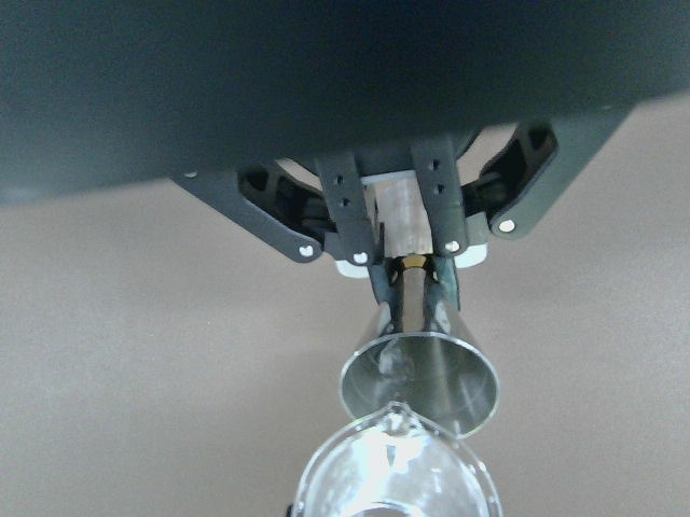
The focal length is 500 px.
The photo places the surface at (441,163) at a depth of 13.4 cm.
The photo places the surface at (343,339) at a depth of 34.7 cm.
The photo places the surface at (18,151) at a depth of 6.4 cm.
The photo places the surface at (187,422) at a depth of 36.7 cm.
The photo places the surface at (239,472) at a depth of 36.6 cm.
The photo places the surface at (91,151) at a depth of 6.4 cm.
The distance of the surface at (343,339) from the surface at (18,151) is about 29.5 cm.
